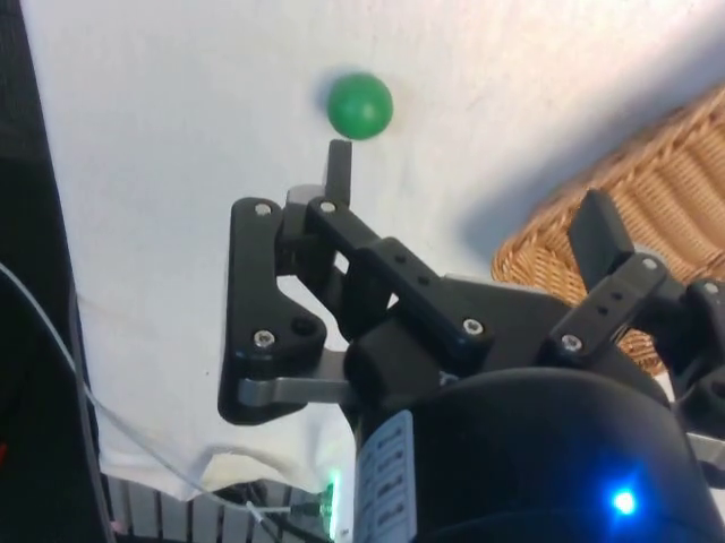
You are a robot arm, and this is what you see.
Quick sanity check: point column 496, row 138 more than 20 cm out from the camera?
Yes.
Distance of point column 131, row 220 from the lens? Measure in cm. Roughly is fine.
Roughly 57 cm from the viewpoint.
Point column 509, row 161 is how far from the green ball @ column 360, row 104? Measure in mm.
roughly 131 mm
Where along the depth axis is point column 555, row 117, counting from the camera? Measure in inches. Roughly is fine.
19 in from the camera.
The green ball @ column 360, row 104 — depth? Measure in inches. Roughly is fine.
Roughly 18 in.
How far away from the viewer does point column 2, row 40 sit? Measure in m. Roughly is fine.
The depth is 1.31 m.
